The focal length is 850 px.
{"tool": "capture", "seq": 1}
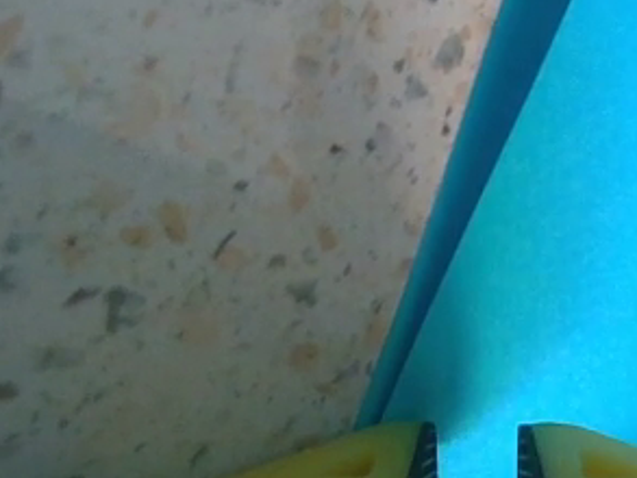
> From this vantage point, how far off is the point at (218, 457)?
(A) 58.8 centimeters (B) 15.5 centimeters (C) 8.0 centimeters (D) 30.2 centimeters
C
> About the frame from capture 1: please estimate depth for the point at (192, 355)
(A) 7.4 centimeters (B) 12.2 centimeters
A
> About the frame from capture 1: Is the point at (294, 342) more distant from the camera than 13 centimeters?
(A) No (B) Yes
A
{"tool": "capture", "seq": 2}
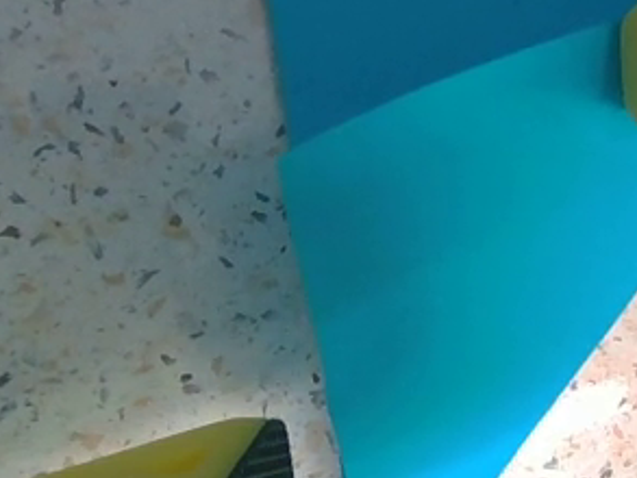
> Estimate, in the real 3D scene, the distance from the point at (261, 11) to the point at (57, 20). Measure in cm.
3.1 centimeters
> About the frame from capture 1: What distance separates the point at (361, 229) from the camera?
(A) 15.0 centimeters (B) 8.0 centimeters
B
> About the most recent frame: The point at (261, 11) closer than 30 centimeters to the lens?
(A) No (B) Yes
B
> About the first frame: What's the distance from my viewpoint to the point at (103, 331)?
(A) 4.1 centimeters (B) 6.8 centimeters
B
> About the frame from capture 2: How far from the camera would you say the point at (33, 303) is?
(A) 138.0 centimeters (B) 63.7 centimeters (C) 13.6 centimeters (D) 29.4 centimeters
C
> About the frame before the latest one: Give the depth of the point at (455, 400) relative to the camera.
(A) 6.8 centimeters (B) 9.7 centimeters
B
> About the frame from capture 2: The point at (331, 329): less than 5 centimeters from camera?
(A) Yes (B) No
B
